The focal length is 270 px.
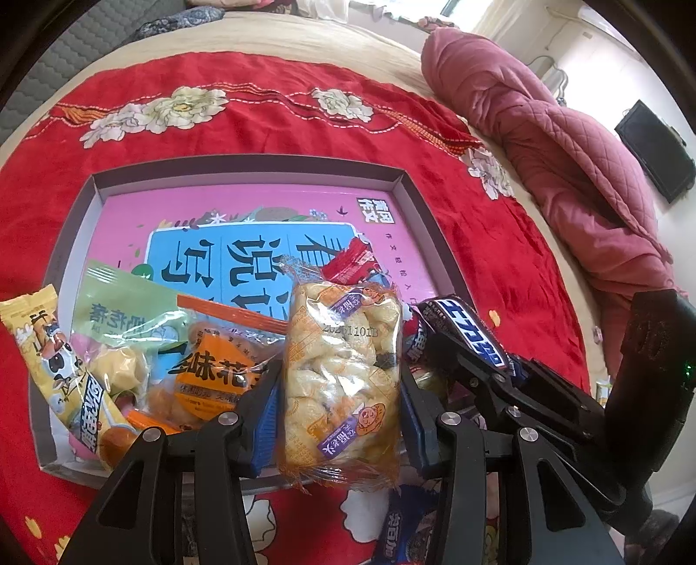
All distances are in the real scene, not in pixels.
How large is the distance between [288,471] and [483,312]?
0.714 ft

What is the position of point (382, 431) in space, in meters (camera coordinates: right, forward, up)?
(0.015, 0.092, -0.051)

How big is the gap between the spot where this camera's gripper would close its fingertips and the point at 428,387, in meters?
0.053

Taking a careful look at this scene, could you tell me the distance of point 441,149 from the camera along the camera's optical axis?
1.154ft

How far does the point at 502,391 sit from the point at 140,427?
0.171 meters

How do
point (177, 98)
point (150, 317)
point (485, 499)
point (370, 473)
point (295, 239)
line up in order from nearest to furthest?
point (485, 499) < point (370, 473) < point (150, 317) < point (295, 239) < point (177, 98)

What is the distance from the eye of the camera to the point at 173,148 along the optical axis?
20.3 cm

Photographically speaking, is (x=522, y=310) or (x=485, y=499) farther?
(x=522, y=310)

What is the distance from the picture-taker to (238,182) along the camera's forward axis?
0.206m

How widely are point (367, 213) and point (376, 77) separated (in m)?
0.502

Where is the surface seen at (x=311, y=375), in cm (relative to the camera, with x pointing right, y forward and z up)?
(-1.1, 9.4, -2.8)

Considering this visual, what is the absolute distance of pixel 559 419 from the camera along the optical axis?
8.5 centimetres

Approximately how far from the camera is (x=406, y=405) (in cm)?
8.9

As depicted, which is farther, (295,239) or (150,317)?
(295,239)

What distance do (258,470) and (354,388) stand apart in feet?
0.150

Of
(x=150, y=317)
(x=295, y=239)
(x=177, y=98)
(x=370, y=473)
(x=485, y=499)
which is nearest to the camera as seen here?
(x=485, y=499)

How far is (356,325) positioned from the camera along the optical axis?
4.17 inches

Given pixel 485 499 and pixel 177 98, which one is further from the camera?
pixel 177 98

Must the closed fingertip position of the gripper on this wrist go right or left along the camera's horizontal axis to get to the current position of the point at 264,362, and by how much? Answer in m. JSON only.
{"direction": "left", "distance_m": 0.035}

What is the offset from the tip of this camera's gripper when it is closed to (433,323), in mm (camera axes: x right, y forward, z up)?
(53, 19, 20)

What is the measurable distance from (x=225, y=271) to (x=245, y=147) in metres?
0.147

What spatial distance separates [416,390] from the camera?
0.311 feet

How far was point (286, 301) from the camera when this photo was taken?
17.4cm

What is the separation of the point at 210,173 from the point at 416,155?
0.837 ft

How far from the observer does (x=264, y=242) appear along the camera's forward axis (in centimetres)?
18.9

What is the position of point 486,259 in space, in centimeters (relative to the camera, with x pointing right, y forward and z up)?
(15.8, 26.4, 4.2)

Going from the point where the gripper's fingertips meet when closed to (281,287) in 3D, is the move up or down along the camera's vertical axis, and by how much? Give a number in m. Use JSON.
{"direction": "up", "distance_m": 0.042}
